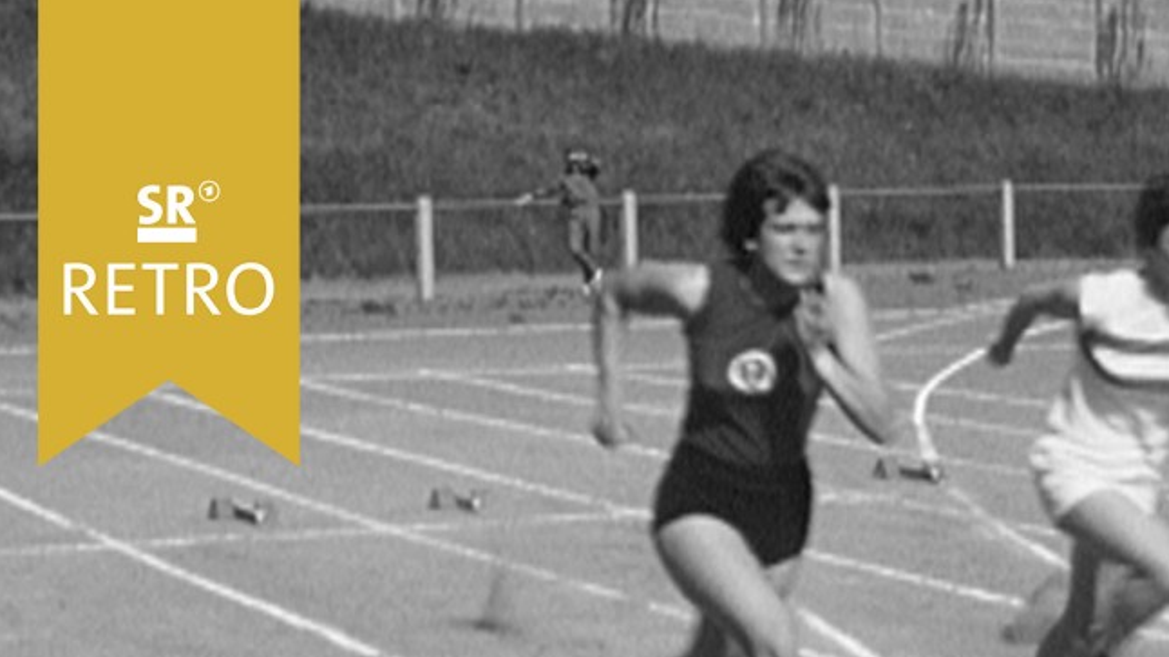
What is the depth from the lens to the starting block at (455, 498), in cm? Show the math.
Edge pixels: (427, 497), (484, 502)
Real span across the view ≈ 29.7 cm
Span in the image = sqrt((484 - 427)^2 + (502 - 497)^2) = 57 px
Focal length ≈ 3500 px
Depth = focal length * real span / span in the image = 3500 * 29.7 / 57 = 1823.7 cm
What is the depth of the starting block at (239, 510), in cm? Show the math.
Edge pixels: (207, 506), (271, 515)
Real span across the view ≈ 33.0 cm
Span in the image = sqrt((271 - 207)^2 + (515 - 506)^2) = 65 px
Depth = focal length * real span / span in the image = 3500 * 33.0 / 65 = 1776.9 cm
